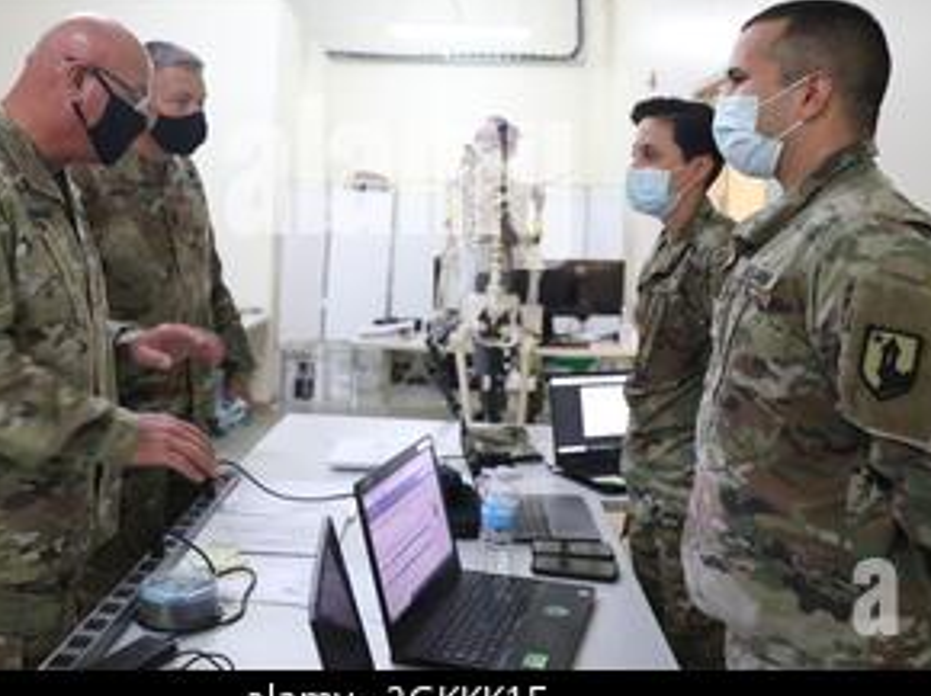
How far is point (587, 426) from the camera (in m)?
2.383
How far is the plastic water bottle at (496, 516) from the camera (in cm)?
181.4
